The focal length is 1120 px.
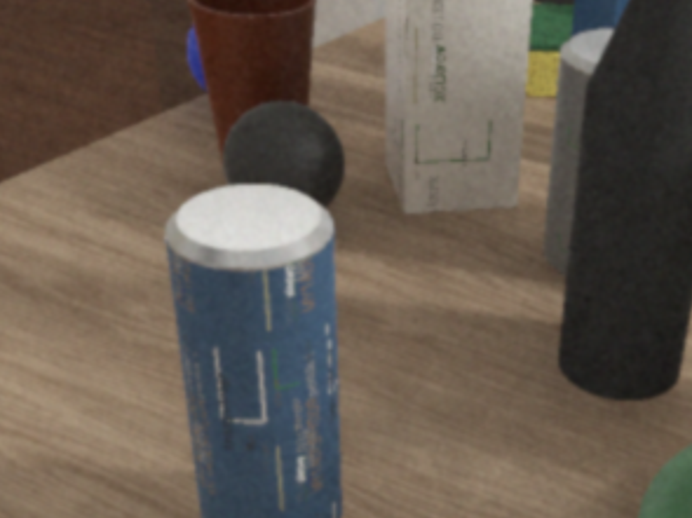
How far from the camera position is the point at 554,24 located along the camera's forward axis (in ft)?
2.75

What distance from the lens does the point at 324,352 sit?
383mm

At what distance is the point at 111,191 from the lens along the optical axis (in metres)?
0.69

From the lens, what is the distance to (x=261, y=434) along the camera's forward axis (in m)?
0.38

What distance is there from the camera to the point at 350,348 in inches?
21.38

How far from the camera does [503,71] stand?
0.62 meters

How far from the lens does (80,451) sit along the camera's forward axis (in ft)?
1.58

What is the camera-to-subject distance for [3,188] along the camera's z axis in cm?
69.2
